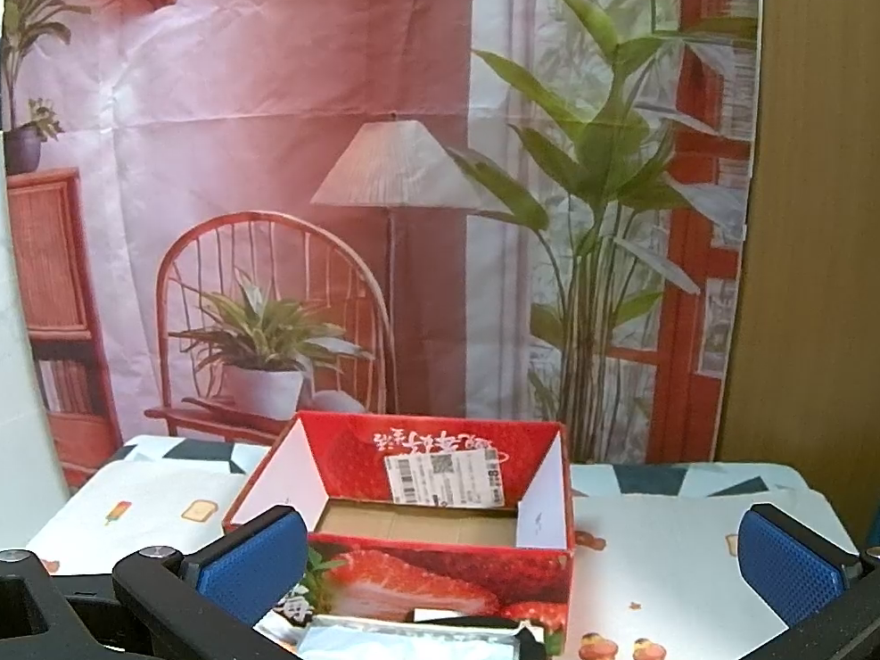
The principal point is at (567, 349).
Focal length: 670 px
What are the camera-frame x, y, z coordinates of the paper label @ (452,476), in centimetres? The axes are x right, y down, z forward.
(-8.4, 13.8, 75.2)

